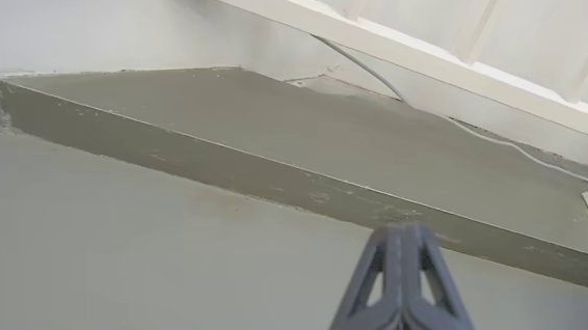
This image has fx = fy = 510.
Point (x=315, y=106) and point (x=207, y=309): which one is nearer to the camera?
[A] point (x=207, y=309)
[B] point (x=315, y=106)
[A]
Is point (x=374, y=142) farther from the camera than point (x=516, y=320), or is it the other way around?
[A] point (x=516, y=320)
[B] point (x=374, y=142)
[B]
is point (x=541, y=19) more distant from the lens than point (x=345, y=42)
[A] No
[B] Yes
[B]
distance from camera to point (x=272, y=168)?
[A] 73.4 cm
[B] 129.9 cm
[A]
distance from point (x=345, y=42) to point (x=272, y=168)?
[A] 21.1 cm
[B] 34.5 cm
[A]
